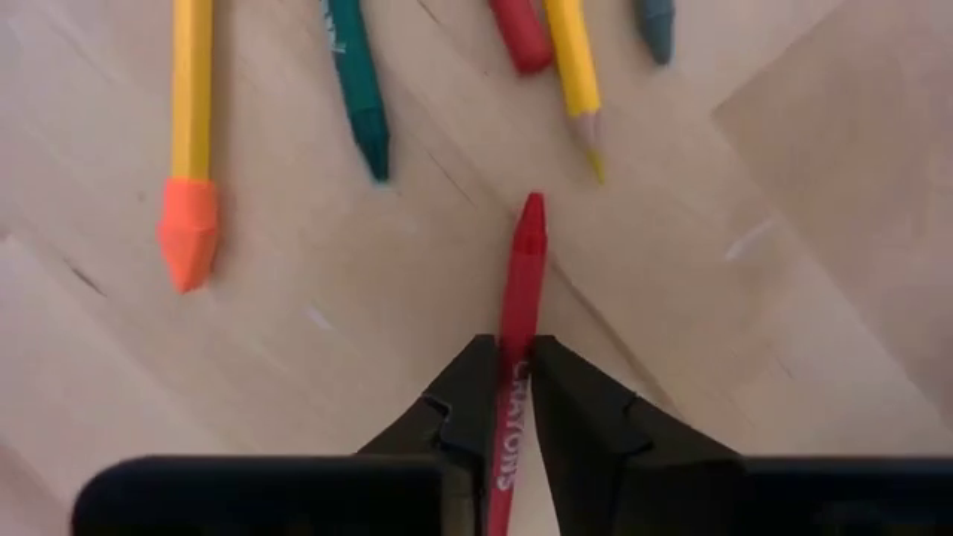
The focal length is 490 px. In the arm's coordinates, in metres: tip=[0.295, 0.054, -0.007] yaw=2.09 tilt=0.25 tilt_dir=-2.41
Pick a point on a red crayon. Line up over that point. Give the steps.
Red crayon: pixel (518, 320)
Going straight down, the gripper lands at: (519, 349)
Gap right in the image ≈ 0.000 m
Gap up in the image ≈ 0.007 m
Image right, in the arm's axes = (cos(yaw), sin(yaw)) = (cos(2.09), sin(2.09)) = (-0.496, 0.868)
Image up, in the arm's axes = (-sin(yaw), cos(yaw)) = (-0.868, -0.496)
Move = gap right × image right + gap up × image up = 0.000 × (-0.496, 0.868) + 0.007 × (-0.868, -0.496) = (-0.006, -0.003) m
New position = tip + move = (0.295, 0.054) + (-0.006, -0.003) = (0.289, 0.051) m
Distance to move = √((-0.006)² + (-0.003)²) = 0.007 m
Already lined up (within 0.02 m)? 0.007 < 0.02, so yes
